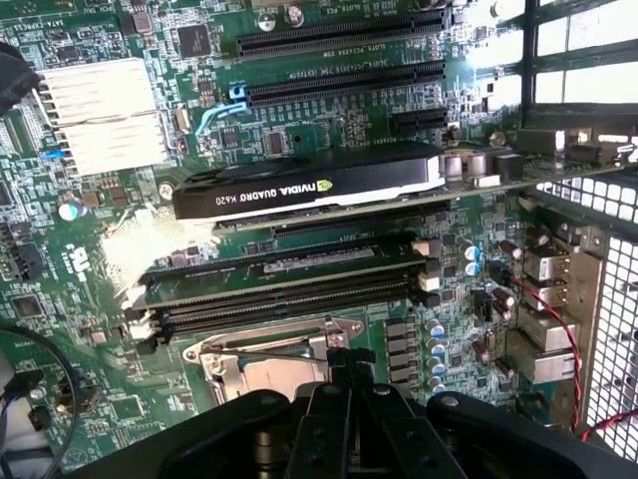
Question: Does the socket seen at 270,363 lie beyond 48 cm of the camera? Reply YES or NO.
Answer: NO

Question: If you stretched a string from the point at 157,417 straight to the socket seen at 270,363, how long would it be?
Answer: about 8.1 cm

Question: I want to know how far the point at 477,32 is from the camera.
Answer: about 17.9 cm

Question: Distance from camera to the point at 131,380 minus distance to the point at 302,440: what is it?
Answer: about 14.5 cm

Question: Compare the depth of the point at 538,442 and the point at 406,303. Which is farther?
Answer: the point at 406,303

